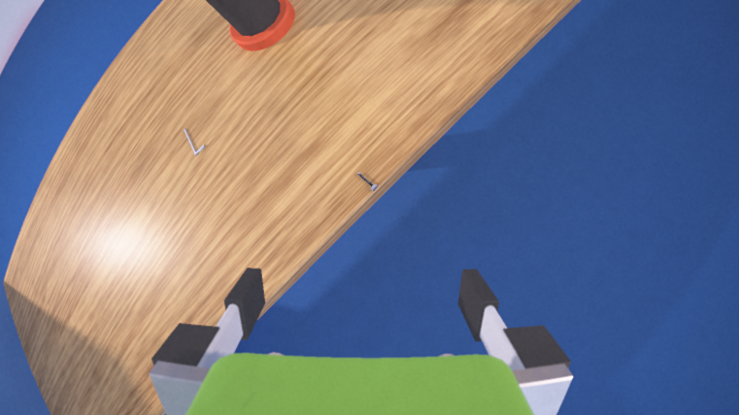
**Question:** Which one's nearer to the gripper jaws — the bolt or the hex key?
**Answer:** the bolt

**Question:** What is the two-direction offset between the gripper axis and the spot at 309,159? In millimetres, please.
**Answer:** left: 56 mm; up: 18 mm

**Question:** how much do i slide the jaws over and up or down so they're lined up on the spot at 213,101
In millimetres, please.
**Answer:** left: 194 mm; up: 92 mm

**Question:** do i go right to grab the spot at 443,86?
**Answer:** yes

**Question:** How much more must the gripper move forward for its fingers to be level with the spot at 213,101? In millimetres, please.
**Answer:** 325 mm

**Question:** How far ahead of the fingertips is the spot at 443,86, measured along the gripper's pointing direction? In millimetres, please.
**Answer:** 252 mm

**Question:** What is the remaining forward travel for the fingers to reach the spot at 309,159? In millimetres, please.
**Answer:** 256 mm

